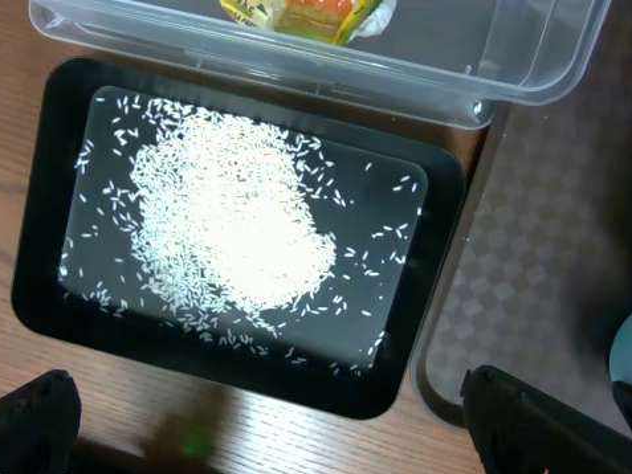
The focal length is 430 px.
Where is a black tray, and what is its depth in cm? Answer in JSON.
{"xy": [357, 395], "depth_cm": 31.2}
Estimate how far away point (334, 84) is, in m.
0.29
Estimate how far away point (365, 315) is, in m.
0.32
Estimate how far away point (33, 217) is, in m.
0.29
